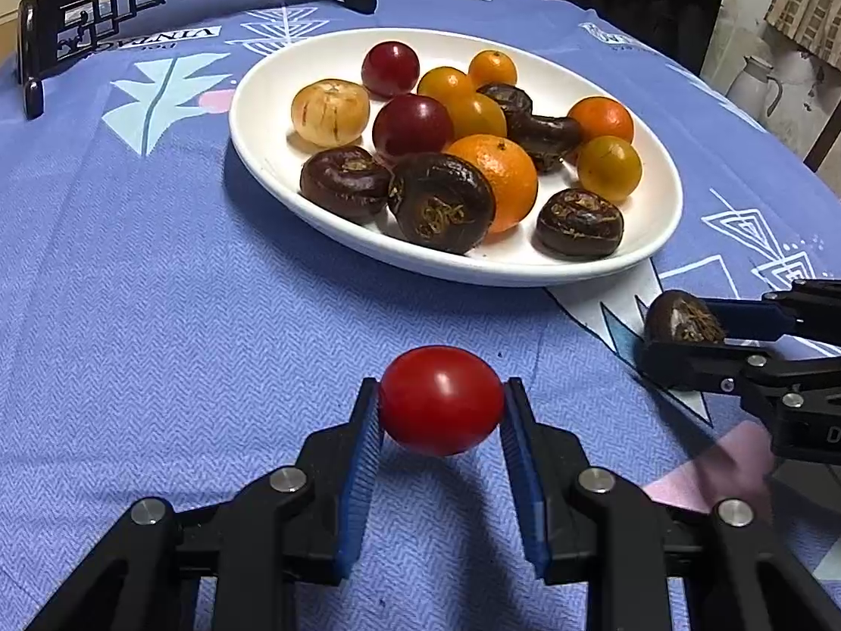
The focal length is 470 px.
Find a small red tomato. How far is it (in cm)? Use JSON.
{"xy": [441, 410], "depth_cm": 10.5}
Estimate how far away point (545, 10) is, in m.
0.60
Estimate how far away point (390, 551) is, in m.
0.12
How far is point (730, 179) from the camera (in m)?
0.34
